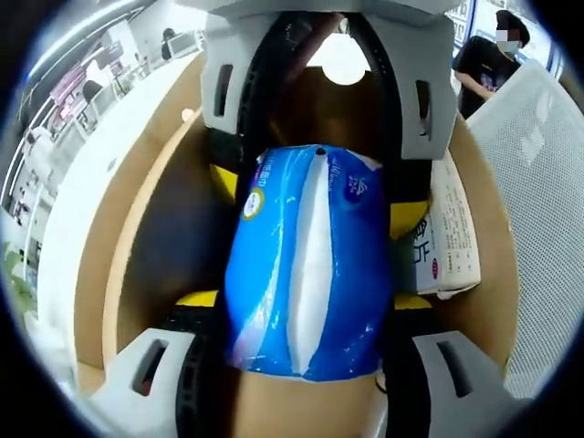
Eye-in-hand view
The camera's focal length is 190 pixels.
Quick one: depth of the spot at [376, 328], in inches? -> 2.7 in
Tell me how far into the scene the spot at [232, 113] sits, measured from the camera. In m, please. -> 0.078 m
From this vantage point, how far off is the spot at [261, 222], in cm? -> 9.0 cm
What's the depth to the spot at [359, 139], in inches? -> 5.9 in
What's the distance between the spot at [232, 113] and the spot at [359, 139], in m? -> 0.109 m
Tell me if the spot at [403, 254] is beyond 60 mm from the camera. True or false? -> True
